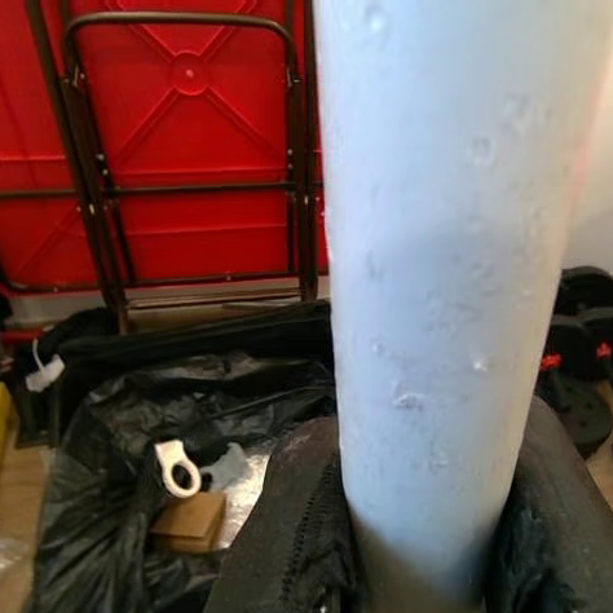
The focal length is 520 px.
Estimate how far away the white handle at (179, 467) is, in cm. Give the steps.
Real span: about 8.8 cm
Edges: (172, 441), (187, 497)
Span in the image = sqrt((187 - 172)^2 + (497 - 441)^2) = 58 px
Depth = focal length * real span / span in the image = 520 * 8.8 / 58 = 78.9 cm
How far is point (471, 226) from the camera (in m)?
0.063
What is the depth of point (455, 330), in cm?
6.9
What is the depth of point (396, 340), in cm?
7.0
